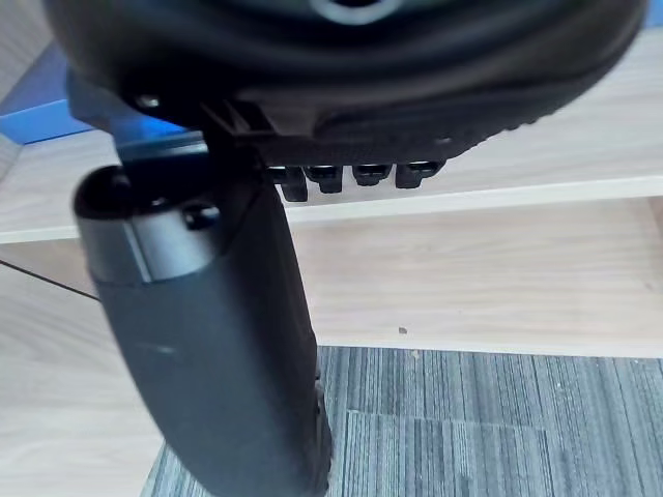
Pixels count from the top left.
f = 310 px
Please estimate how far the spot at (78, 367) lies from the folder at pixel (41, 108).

32.4 cm

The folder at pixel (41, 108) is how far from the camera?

29.4 cm

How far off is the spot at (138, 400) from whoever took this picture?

51.2 cm

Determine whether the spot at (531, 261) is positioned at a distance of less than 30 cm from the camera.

No

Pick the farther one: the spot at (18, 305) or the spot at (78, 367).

The spot at (78, 367)

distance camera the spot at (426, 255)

58.7 cm

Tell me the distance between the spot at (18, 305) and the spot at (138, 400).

24.8 cm

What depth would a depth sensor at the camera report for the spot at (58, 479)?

40.7 cm

